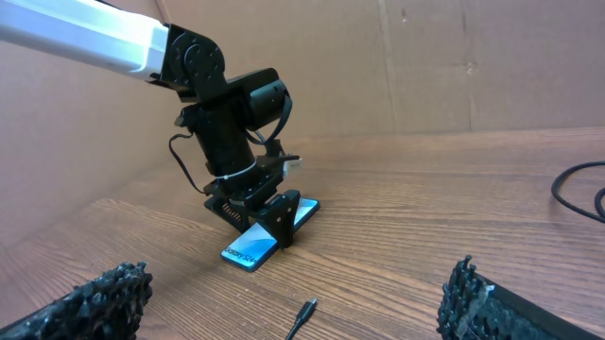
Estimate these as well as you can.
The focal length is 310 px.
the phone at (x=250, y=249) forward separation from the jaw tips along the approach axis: 26.8 cm.
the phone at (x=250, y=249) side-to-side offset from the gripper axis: 6.9 cm left.
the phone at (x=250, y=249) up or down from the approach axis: Down.
